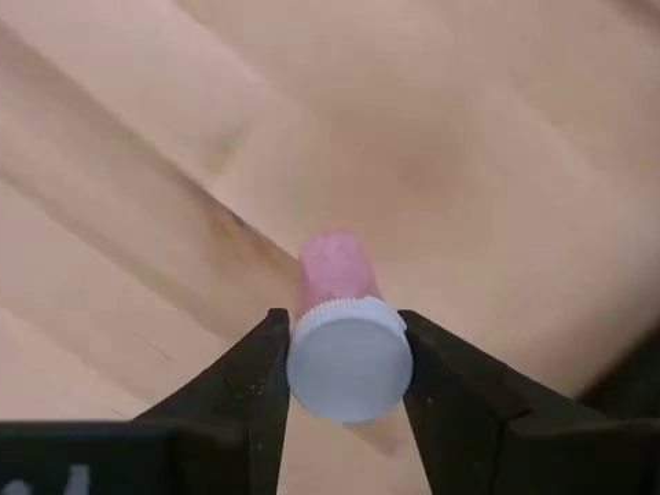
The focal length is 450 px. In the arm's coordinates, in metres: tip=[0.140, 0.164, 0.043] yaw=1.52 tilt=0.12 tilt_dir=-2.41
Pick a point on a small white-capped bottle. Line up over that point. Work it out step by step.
Small white-capped bottle: at (348, 360)
Going straight down, the gripper lands at: (350, 324)
Offset right in the picture ≈ 0.000 m
Offset up in the picture ≈ 0.004 m
Picture right, in the arm's axes = (cos(yaw), sin(yaw)) = (cos(1.52), sin(1.52)) = (0.051, 0.999)
Picture up, in the arm's axes = (-sin(yaw), cos(yaw)) = (-0.999, 0.051)
Move = offset right × picture right + offset up × picture up = 0.000 × (0.051, 0.999) + 0.004 × (-0.999, 0.051) = (-0.004, 0.000) m
Goal = tip + move = (0.140, 0.164) + (-0.004, 0.000) = (0.136, 0.164) m
Length of the move = √((-0.004)² + 0.000²) = 0.004 m
Lined up before moving (within 0.02 m)? 0.004 < 0.02, so yes
